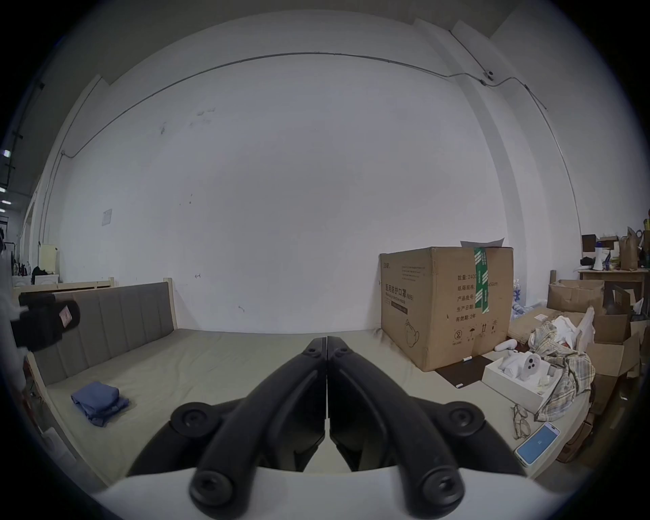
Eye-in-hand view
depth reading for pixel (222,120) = 1.19 m
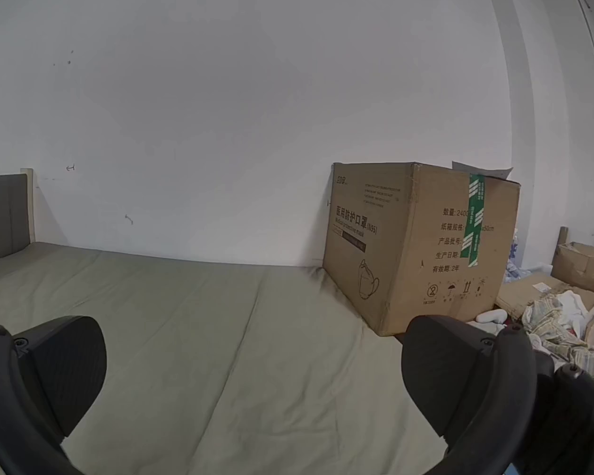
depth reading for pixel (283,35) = 1.01 m
